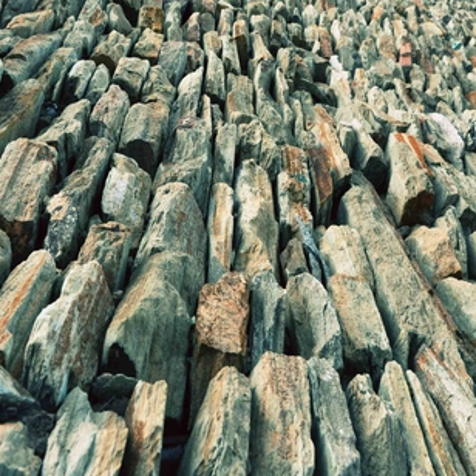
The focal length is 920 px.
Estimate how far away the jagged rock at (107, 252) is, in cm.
308.6
